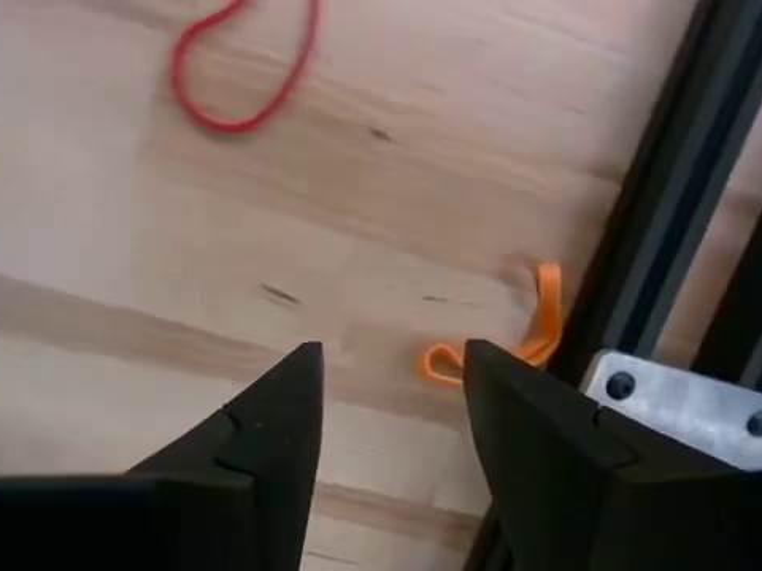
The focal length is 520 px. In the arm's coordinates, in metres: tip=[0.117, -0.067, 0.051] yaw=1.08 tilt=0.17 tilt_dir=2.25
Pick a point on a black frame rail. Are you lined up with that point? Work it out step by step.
Black frame rail: pixel (685, 176)
Spot straight below the gripper: (375, 300)
Offset right in the image ≈ 0.091 m
Offset up in the image ≈ 0.040 m
Image right, in the arm's axes = (cos(yaw), sin(yaw)) = (cos(1.08), sin(1.08)) = (0.471, 0.882)
Image up, in the arm's axes = (-sin(yaw), cos(yaw)) = (-0.882, 0.471)
Move = offset right × image right + offset up × image up = 0.091 × (0.471, 0.882) + 0.040 × (-0.882, 0.471) = (0.008, 0.099) m
Goal = tip + move = (0.117, -0.067) + (0.008, 0.099) = (0.125, 0.032) m
Length of the move = √(0.008² + 0.099²) = 0.099 m
Lined up (within 0.02 m)? 0.099 ≥ 0.02, so no
